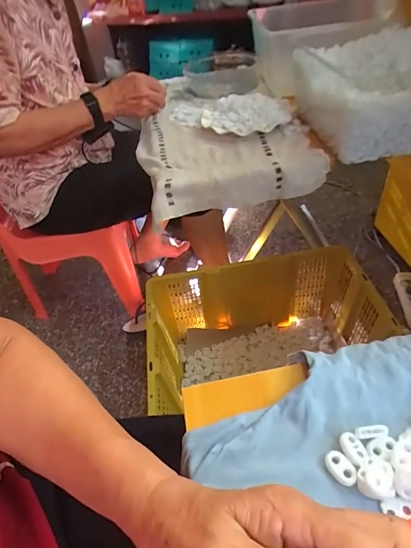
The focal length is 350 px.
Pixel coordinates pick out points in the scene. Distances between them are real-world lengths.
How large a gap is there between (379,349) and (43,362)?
0.952 feet

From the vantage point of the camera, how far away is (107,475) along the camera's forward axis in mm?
221

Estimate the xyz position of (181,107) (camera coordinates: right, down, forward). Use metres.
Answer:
(-0.057, -0.404, 0.854)

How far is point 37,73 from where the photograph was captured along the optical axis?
679mm

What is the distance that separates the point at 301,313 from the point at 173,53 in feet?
6.112

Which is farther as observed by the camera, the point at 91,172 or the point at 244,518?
the point at 91,172

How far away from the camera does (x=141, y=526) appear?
19.8 cm

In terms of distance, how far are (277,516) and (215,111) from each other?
0.736m

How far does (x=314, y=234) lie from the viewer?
3.361ft

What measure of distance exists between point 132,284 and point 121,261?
9.0 cm

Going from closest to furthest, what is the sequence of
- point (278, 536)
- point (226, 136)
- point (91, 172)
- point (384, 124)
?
1. point (278, 536)
2. point (384, 124)
3. point (226, 136)
4. point (91, 172)

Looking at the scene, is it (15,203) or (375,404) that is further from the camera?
(15,203)

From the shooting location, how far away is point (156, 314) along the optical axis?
74.1 cm

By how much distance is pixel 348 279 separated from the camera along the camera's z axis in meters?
0.820

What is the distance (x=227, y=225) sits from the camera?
3.205 feet

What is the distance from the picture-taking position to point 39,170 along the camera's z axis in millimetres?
743

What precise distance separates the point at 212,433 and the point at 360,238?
1075mm

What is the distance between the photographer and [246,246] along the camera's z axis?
1.203 m

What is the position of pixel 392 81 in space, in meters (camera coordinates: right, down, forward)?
(0.315, -0.323, 0.592)

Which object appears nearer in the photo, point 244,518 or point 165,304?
point 244,518

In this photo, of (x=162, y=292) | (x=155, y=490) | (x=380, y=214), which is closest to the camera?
(x=155, y=490)

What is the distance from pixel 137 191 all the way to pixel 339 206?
0.763 m

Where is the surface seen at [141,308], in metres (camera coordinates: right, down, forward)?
(-0.181, 0.099, 0.996)
